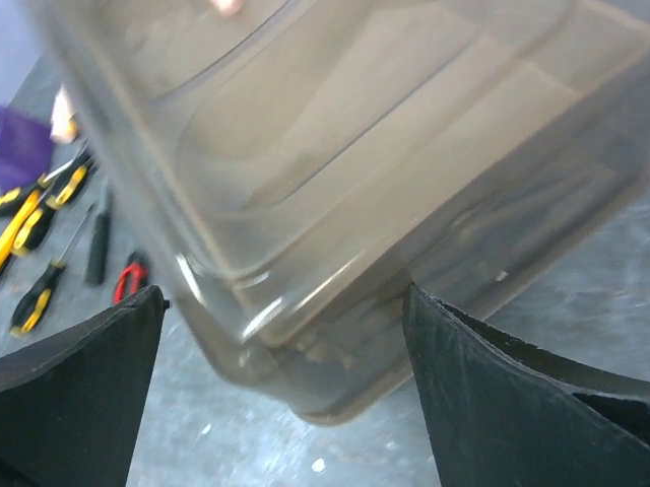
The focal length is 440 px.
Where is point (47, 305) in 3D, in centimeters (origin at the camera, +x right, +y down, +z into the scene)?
(-30.1, 6.8, 44.7)

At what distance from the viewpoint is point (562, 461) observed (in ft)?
0.22

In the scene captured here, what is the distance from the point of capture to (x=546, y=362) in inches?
3.38

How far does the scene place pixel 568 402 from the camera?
64 mm

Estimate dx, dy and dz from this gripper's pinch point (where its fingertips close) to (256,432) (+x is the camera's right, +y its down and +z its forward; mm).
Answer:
(-38, 130, 188)

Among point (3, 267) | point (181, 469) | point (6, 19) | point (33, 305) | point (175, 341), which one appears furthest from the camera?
point (6, 19)

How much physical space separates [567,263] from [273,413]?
0.24 meters

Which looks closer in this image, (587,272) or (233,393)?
(587,272)

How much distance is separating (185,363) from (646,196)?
1.216 ft

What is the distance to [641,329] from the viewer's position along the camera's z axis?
290 mm

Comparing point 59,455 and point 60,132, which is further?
point 60,132

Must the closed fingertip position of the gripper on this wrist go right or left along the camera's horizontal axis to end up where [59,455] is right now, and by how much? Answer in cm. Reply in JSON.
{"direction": "left", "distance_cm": 3.5}

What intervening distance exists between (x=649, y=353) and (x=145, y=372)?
29.8 cm

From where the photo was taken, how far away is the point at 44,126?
539 mm

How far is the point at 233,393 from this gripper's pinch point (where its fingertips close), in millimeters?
238

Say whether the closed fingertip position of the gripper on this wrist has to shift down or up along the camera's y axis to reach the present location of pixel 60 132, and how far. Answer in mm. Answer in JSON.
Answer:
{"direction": "up", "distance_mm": 155}

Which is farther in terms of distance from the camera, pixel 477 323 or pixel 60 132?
pixel 60 132

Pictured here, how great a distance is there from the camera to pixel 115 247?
44.5 centimetres

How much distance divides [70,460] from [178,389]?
30.8cm

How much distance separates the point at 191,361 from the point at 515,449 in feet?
1.11

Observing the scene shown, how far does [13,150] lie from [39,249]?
0.12 metres

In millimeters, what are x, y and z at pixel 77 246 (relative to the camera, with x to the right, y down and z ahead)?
(-276, 3, 464)

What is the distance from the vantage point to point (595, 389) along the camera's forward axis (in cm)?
6.8

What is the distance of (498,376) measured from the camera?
8.4 cm

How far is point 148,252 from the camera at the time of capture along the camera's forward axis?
1.412 ft

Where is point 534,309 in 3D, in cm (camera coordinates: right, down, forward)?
(14.2, 4.5, 31.2)

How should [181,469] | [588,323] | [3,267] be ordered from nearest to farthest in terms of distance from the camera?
[588,323]
[181,469]
[3,267]
